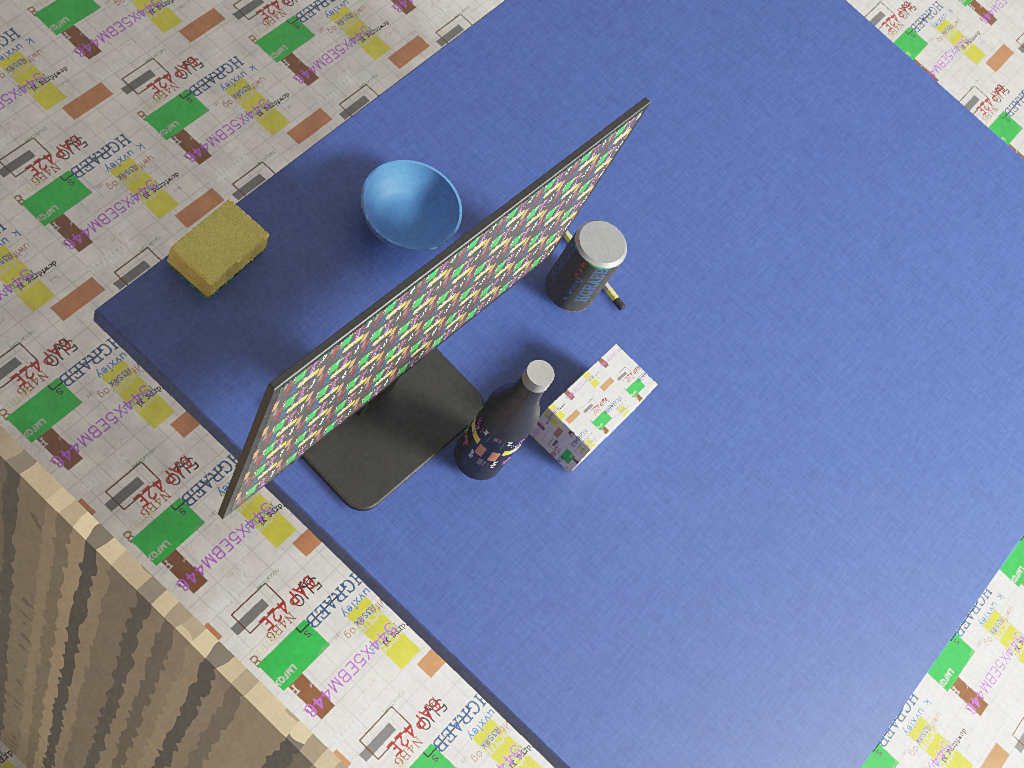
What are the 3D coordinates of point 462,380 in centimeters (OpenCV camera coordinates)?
(-5.9, -0.4, 182.4)

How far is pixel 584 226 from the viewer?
1.83 m

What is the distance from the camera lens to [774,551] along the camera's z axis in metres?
1.87

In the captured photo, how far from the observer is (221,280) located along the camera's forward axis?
69.51 inches

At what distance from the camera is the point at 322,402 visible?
148.7 cm

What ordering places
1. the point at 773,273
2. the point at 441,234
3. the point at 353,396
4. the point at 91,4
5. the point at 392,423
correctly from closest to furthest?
the point at 353,396, the point at 392,423, the point at 441,234, the point at 773,273, the point at 91,4

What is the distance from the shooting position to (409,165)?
6.224 feet

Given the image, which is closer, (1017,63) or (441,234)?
(441,234)

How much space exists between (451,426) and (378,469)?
0.11 metres

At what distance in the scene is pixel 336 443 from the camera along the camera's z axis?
1.74 m

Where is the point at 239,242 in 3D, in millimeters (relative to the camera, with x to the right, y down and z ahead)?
(-315, -164, 1779)

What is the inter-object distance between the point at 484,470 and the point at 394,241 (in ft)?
1.05

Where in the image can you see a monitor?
(401,339)

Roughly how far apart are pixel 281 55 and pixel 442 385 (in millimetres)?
1489

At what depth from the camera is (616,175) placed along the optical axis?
2.04 metres

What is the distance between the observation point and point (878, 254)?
2.12 meters

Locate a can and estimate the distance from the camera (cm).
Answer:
(585, 265), 182.6 cm

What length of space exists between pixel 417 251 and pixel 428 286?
0.42 metres

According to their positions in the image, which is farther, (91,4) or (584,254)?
(91,4)
